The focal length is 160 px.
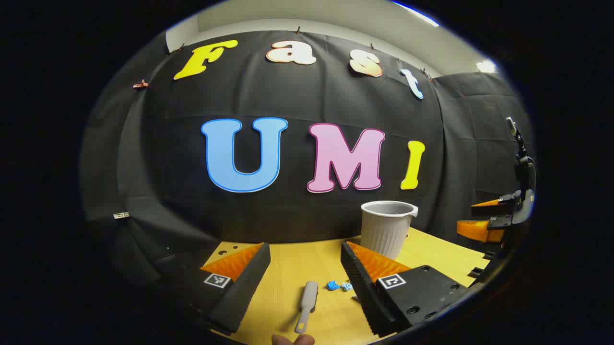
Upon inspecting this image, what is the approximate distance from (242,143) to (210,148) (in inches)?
4.85

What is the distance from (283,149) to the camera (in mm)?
529

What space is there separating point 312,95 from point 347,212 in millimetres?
561

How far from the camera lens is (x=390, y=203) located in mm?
578

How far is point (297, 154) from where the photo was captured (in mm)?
544

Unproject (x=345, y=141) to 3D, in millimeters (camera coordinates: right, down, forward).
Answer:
(155, -149, 561)

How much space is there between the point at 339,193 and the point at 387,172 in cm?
25.5

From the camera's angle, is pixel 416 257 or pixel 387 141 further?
pixel 387 141

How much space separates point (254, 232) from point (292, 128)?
497 mm

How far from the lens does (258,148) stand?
50.7 cm

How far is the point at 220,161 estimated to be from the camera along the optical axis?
1.585ft

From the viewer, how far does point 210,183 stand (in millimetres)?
497

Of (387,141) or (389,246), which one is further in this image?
(387,141)

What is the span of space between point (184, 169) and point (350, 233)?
793 mm

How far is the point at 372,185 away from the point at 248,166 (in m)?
0.506

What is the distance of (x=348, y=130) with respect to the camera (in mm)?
556

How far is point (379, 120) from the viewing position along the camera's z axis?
0.578 meters

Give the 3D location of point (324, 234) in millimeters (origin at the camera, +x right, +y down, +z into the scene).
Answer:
(84, 302, 638)

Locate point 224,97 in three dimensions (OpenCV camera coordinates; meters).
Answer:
(-0.301, -0.328, 0.447)

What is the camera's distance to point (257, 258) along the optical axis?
11.3 cm

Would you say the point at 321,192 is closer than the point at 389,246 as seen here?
No
